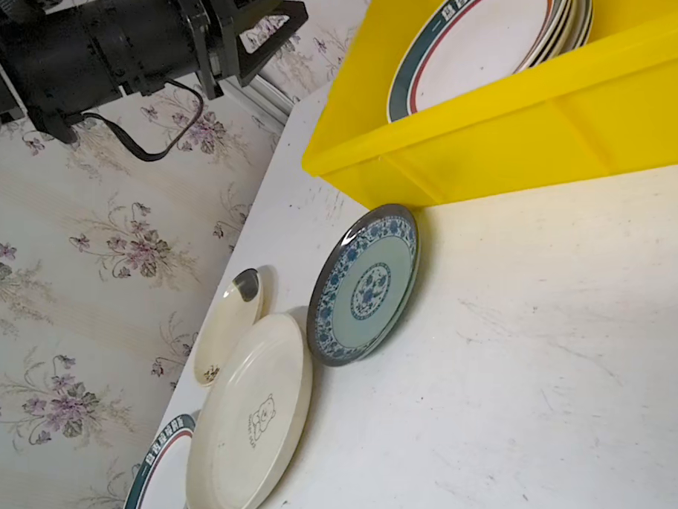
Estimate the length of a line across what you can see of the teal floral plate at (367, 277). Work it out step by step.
Actual size ≈ 14.8 cm
Opposite edges: (328, 365), (401, 205)
Size in pixels = √((401 − 328)² + (365 − 205)²) = 176 px
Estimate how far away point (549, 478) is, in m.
0.264
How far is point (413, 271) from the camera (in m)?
0.402
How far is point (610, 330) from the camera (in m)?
0.274
